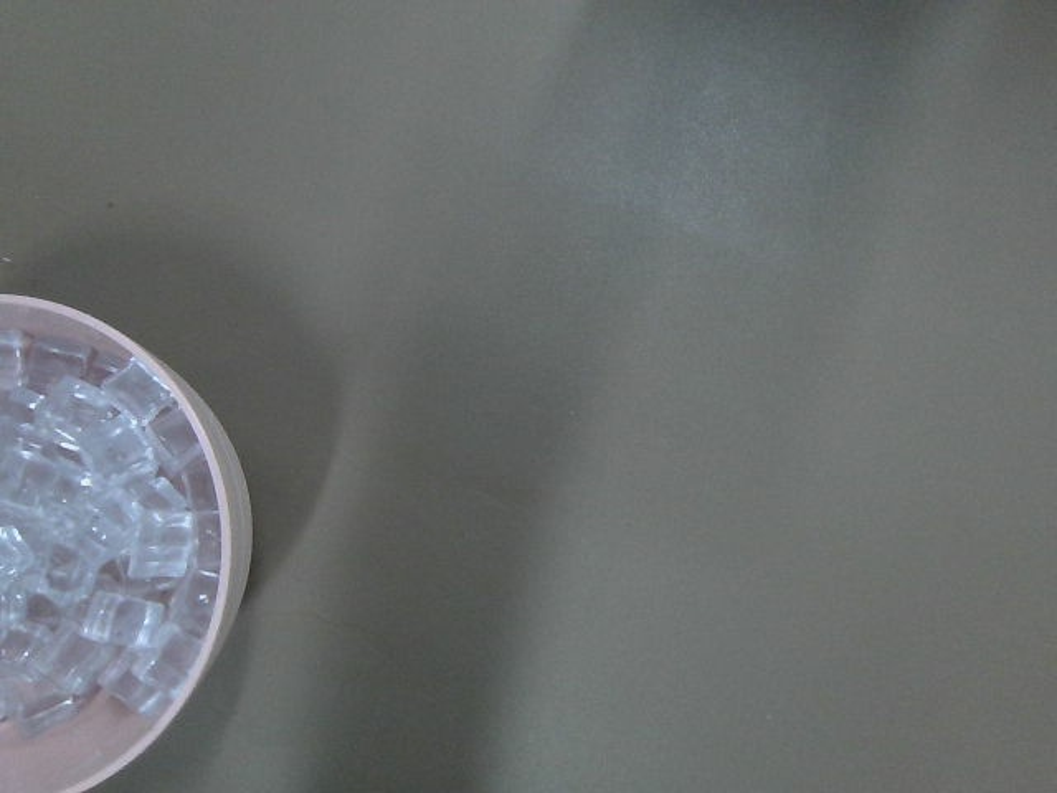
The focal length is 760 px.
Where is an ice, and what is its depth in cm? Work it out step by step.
Pixel: (134, 387)
Edges: (118, 371), (158, 411)
Size in pixels = √((158 − 118)² + (411 − 371)²) = 57 px
Real size ≈ 2.2 cm
Depth = focal length × real size / size in pixels = 760 × 2.2 / 57 = 29.3 cm
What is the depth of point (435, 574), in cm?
37.8
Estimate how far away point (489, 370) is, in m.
0.38
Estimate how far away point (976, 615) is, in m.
0.36
